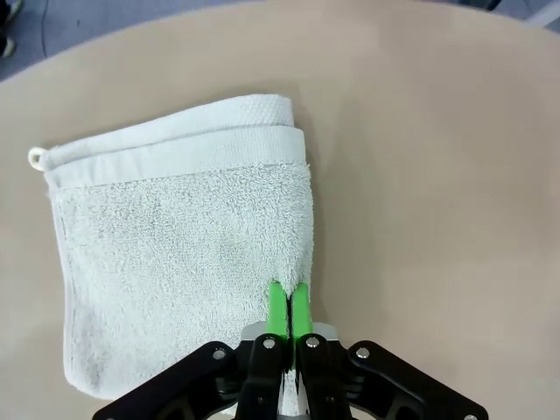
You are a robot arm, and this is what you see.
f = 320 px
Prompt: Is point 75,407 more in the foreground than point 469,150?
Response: No.

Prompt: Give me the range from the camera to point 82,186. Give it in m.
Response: 0.161 m from the camera.

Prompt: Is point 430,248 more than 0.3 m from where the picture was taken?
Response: No.

